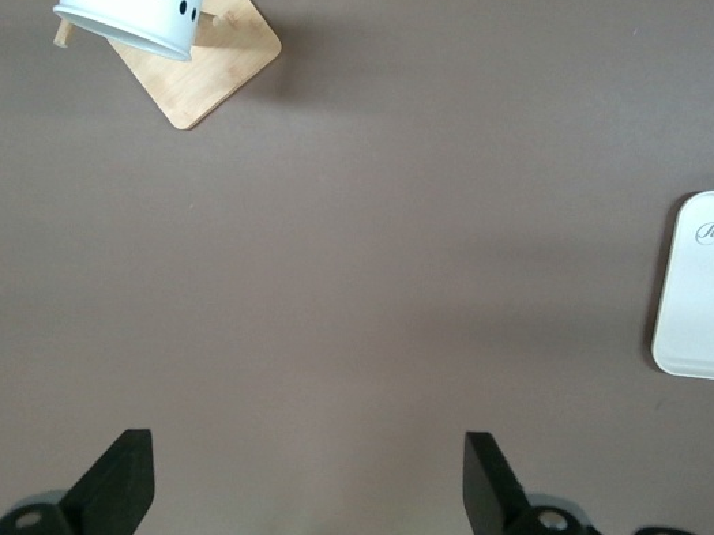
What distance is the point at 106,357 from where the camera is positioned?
0.69m

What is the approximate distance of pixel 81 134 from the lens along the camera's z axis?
0.64m

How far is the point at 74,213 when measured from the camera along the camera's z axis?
2.149ft

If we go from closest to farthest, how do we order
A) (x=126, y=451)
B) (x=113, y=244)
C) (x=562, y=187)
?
(x=126, y=451)
(x=562, y=187)
(x=113, y=244)

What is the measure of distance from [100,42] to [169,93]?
0.11 meters

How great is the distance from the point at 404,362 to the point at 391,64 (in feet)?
1.18

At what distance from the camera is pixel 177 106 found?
0.62 m

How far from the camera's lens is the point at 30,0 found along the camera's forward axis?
24.11 inches

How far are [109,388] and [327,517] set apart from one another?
0.34m

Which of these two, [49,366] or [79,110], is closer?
[79,110]

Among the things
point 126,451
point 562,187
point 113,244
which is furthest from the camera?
point 113,244

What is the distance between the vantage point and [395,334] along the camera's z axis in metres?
0.66

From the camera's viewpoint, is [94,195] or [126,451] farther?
[94,195]

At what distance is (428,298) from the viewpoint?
65.0 centimetres

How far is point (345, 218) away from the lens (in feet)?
2.10

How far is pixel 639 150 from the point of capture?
0.61 metres

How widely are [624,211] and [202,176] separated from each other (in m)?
0.50

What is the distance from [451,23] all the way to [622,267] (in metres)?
0.35

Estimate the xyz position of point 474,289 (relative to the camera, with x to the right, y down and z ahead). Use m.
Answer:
(0.142, 0.026, 0.645)

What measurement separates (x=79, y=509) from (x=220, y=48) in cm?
58.8

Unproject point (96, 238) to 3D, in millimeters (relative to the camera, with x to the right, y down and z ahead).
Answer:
(-332, -36, 659)

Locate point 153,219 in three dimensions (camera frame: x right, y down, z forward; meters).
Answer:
(-0.255, -0.060, 0.651)

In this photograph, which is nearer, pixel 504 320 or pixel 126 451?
pixel 126 451
